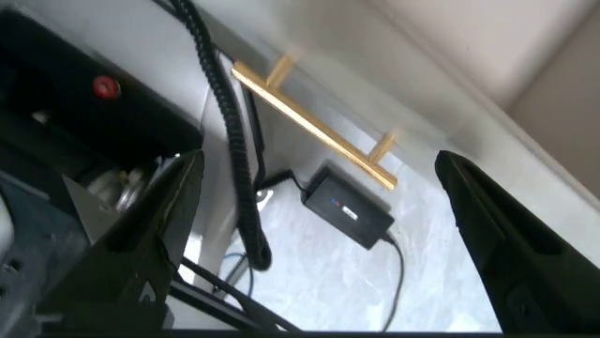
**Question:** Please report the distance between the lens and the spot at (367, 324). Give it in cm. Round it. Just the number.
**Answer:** 90

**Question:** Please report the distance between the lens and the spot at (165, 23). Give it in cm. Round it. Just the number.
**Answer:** 38

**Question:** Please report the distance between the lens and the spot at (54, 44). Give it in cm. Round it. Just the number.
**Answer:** 38

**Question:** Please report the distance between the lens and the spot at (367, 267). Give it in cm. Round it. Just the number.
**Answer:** 82

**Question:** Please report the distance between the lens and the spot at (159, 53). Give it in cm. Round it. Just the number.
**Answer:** 40

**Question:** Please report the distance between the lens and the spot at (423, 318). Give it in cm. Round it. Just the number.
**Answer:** 89

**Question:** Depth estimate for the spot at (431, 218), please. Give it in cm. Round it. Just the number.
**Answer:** 77

